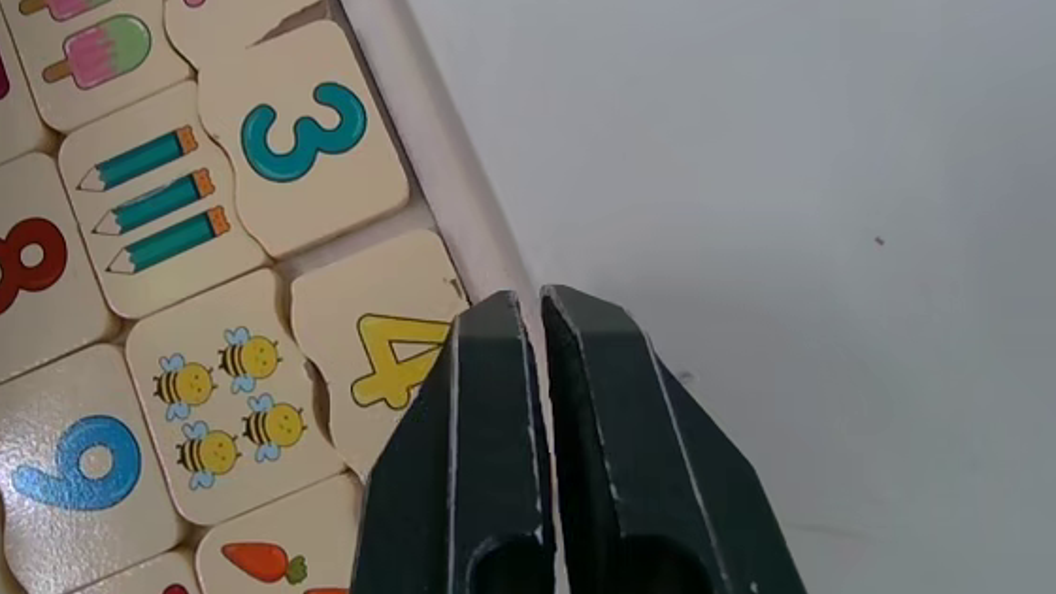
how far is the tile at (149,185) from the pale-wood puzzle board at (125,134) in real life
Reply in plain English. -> The segment joining the pale-wood puzzle board at (125,134) and the tile at (149,185) has a length of 1.1 cm.
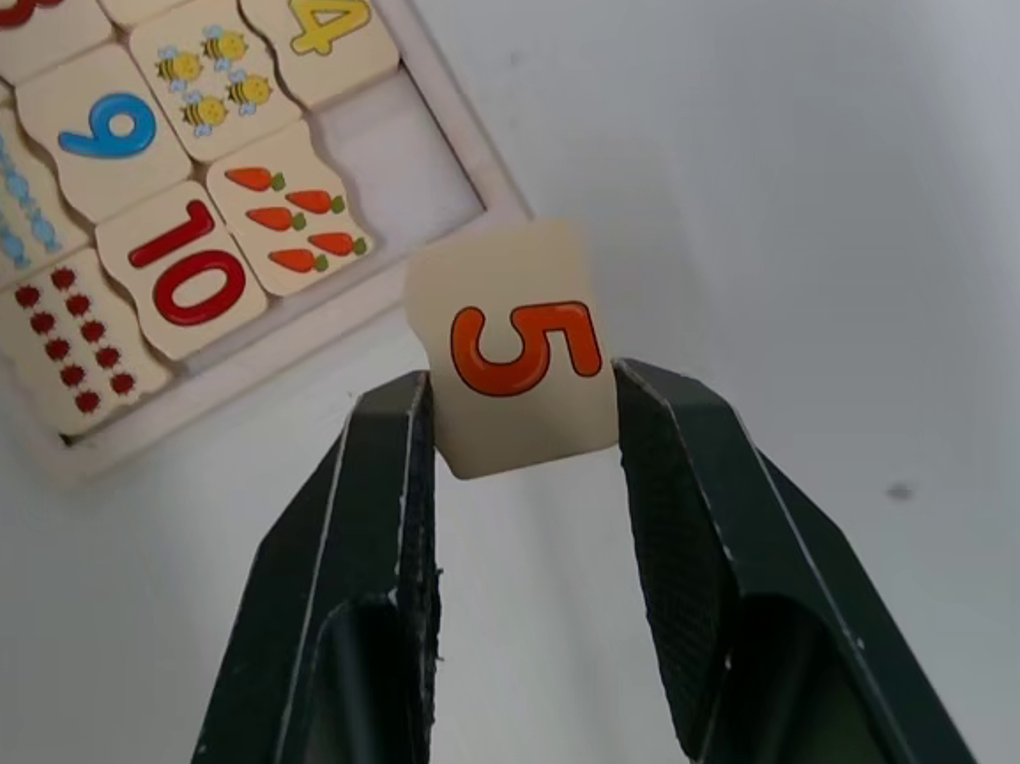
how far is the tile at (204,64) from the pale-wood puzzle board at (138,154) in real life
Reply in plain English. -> The segment joining the pale-wood puzzle board at (138,154) and the tile at (204,64) has a length of 2.7 cm.
